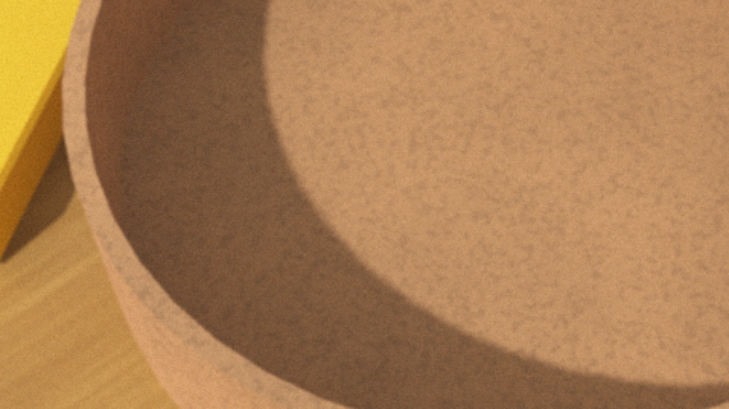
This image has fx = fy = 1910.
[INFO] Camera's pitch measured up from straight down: 36°
